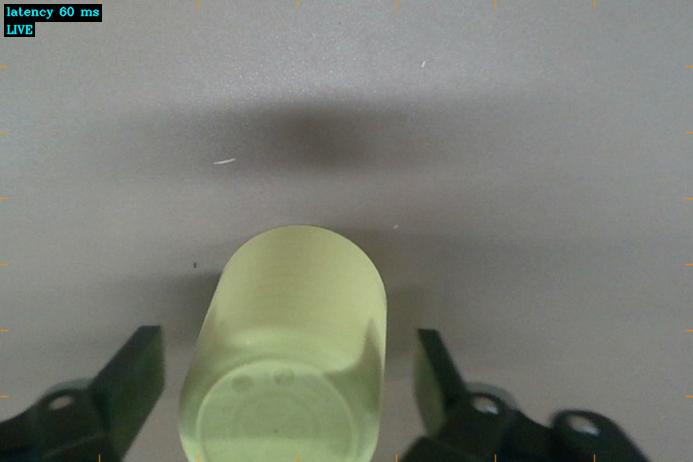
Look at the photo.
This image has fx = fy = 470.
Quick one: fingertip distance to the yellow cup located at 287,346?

4.2 centimetres

